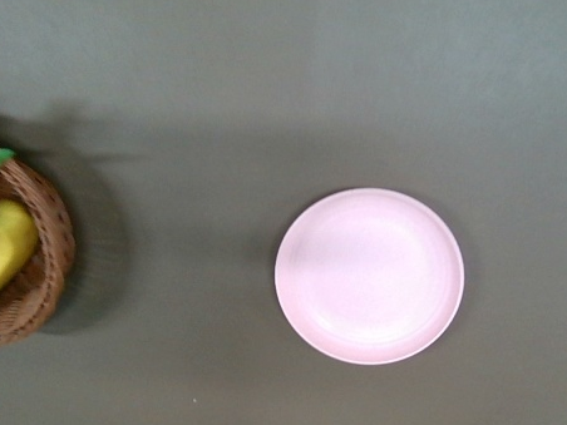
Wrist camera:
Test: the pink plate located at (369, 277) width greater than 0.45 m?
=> no
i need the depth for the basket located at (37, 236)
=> 0.500 m
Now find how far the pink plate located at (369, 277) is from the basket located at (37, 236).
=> 0.350 m
